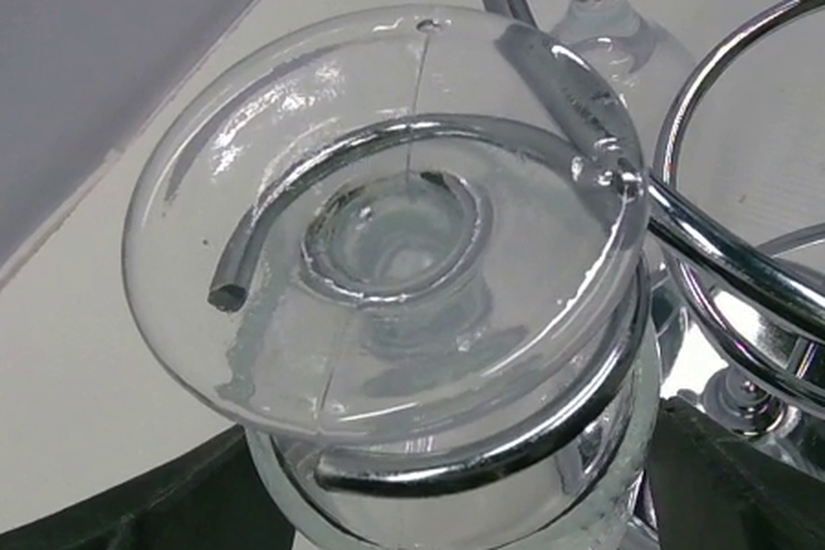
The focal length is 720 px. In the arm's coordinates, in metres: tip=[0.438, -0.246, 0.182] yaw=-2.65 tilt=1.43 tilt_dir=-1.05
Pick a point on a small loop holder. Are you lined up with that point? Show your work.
Small loop holder: pixel (466, 132)
Spot straight below the gripper: (476, 416)
Error right in the image ~ 0.014 m
Error up in the image ~ 0.004 m
Image right, in the arm's axes = (cos(yaw), sin(yaw)) = (cos(-2.65), sin(-2.65)) = (-0.882, -0.472)
Image up, in the arm's axes = (-sin(yaw), cos(yaw)) = (0.472, -0.882)
Move = error right * image right + error up * image up = 0.014 * (-0.882, -0.472) + 0.004 * (0.472, -0.882) = (-0.010, -0.010) m
Goal = tip + move = (0.438, -0.246) + (-0.010, -0.010) = (0.428, -0.256) m
Distance to move = sqrt((-0.010)**2 + (-0.010)**2) = 0.014 m
Lined up (within 0.02 m)? 0.014 < 0.02, so yes
